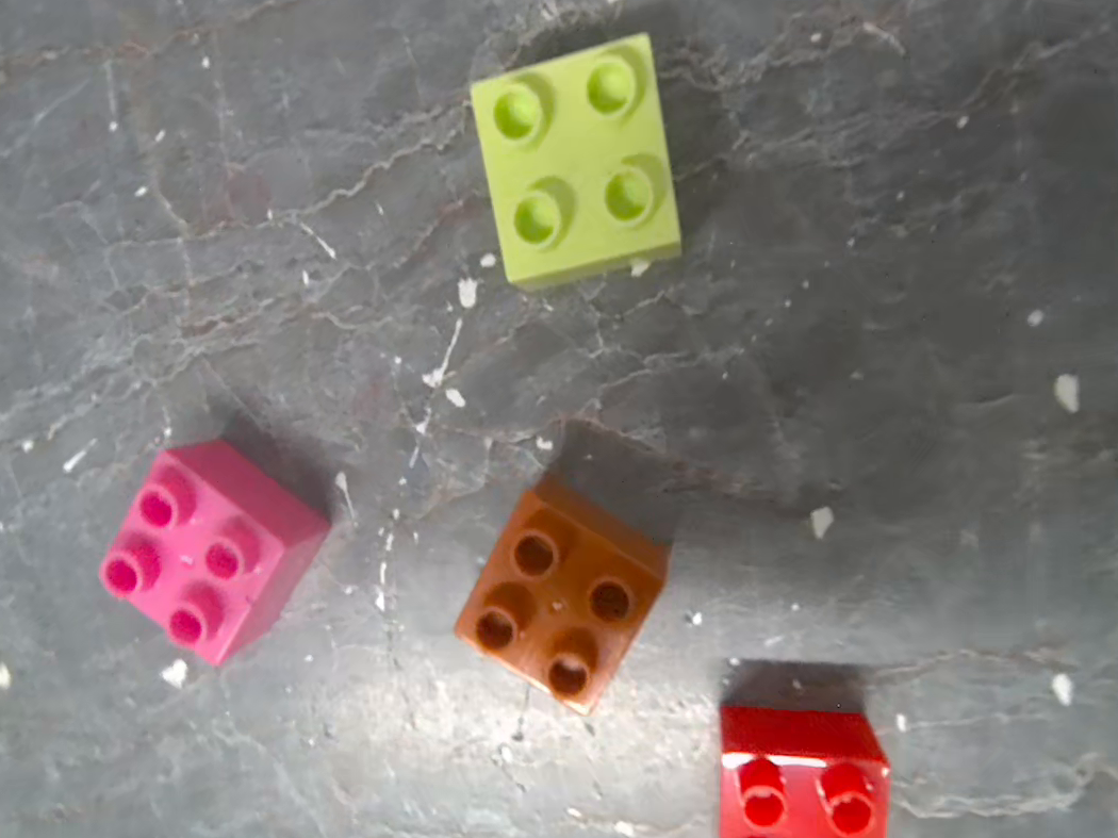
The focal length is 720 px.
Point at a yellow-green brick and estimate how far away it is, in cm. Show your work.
Pixel: (574, 160)
Edge pixels: (487, 181), (667, 144)
Span in the image = sqrt((667 - 487)^2 + (181 - 144)^2) = 184 px
Real span: about 3.2 cm
Distance = focal length * real span / span in the image = 720 * 3.2 / 184 = 12.5 cm
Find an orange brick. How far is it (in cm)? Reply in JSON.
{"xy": [562, 594], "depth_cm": 13.9}
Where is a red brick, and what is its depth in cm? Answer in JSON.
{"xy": [802, 806], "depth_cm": 14.0}
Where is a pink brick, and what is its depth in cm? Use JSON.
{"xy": [212, 549], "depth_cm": 14.5}
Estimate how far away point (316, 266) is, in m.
0.153
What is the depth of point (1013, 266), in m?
0.135
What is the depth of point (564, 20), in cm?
13.8
